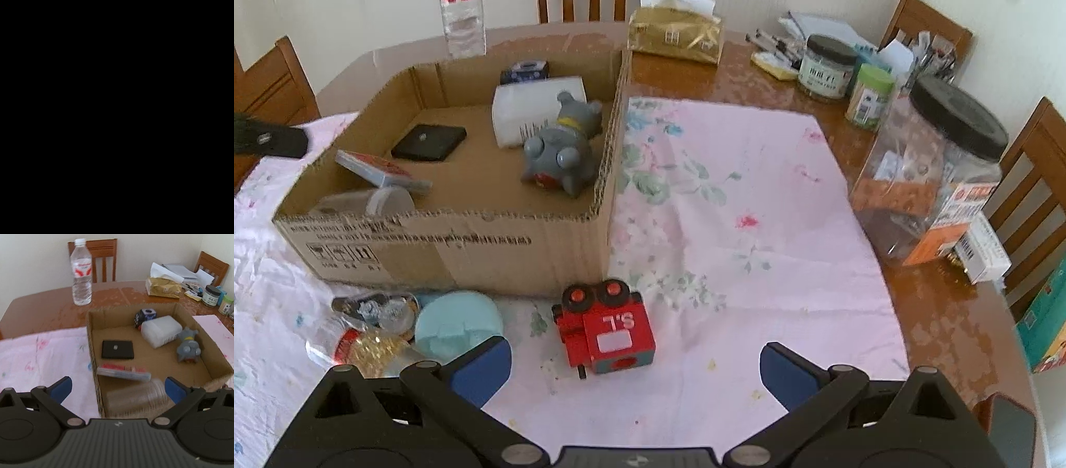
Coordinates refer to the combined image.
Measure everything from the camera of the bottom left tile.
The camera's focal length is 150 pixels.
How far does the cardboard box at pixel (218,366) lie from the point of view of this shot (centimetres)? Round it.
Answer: 25 centimetres
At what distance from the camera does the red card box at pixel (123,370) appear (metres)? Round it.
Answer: 0.26 metres
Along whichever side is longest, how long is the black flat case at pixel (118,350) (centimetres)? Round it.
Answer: 7 centimetres
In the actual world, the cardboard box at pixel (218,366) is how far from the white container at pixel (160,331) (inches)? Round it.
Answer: 6 inches
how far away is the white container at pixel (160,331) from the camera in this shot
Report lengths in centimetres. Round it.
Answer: 31 centimetres
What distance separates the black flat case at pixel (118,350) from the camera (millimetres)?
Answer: 311 millimetres
